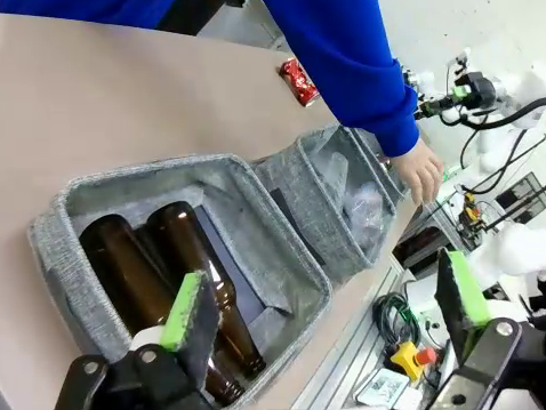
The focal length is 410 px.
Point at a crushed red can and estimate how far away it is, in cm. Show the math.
Pixel: (302, 93)
Opposite edges: (285, 61), (313, 102)
Apparent span = sqrt((313 - 285)^2 + (102 - 61)^2) = 50 px
Actual span ≈ 12.5 cm
Distance from the camera = focal length * actual span / apparent span = 410 * 12.5 / 50 = 102.5 cm
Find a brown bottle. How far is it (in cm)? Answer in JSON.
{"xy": [187, 250], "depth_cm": 39.8}
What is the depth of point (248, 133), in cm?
73.0
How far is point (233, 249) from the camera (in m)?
0.507
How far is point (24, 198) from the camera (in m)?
0.326
